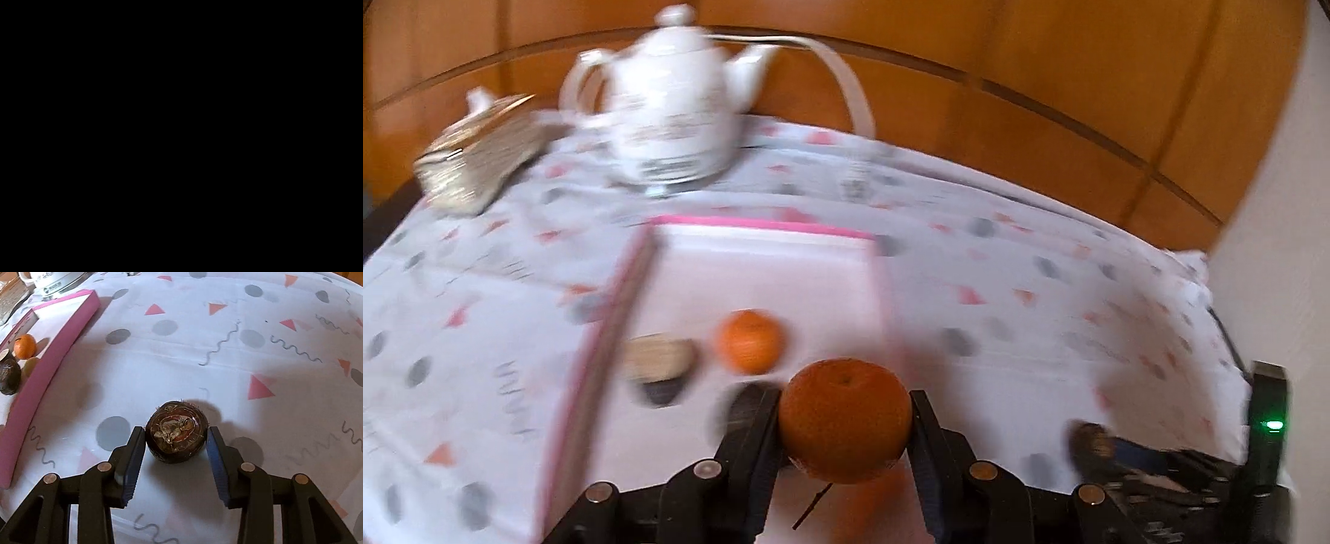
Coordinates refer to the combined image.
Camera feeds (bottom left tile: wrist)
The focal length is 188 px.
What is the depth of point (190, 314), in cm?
22.9
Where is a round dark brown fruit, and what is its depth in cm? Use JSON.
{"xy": [176, 432], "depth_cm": 11.8}
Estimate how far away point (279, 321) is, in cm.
21.2
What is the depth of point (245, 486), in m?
0.069
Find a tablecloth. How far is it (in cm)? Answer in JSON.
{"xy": [271, 351], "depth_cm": 18.2}
